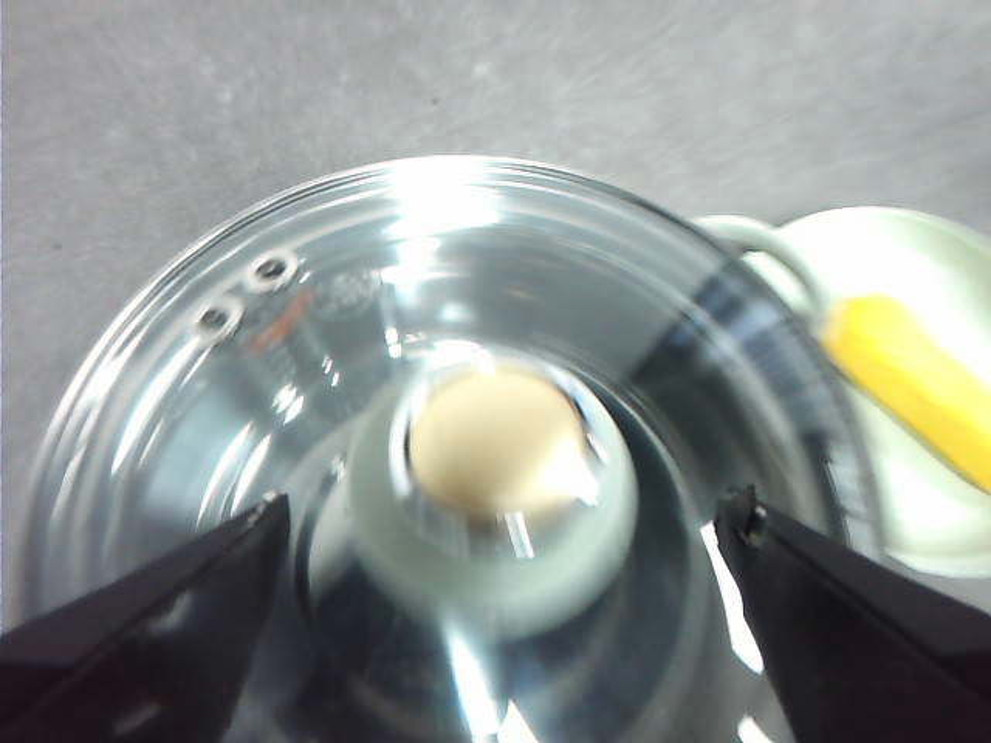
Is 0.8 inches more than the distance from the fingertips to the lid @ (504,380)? no
